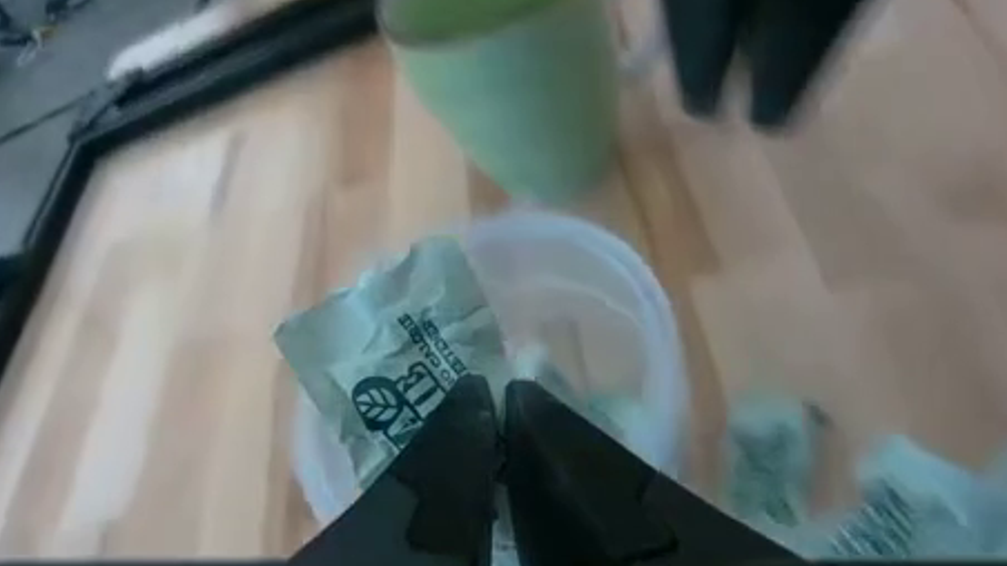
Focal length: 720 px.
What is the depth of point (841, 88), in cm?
29.9
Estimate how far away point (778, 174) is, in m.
0.29
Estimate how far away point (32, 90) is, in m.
3.08
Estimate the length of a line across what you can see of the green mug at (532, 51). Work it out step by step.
Actual size ~ 8.0 cm
Edge pixels: (411, 82), (612, 32)
Size in the image = sqrt((612 - 411)**2 + (82 - 32)**2) = 207 px
